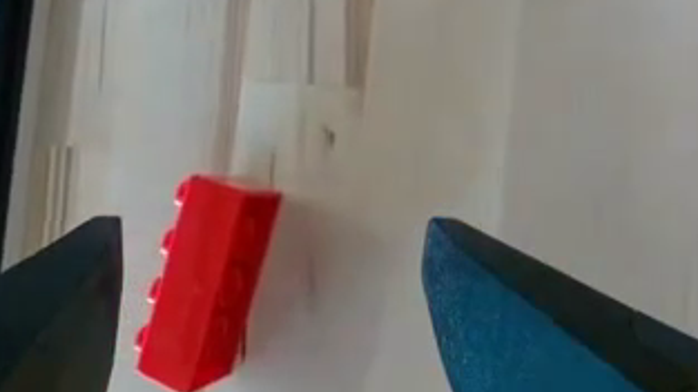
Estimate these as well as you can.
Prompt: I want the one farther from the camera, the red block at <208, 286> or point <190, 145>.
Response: Point <190, 145>

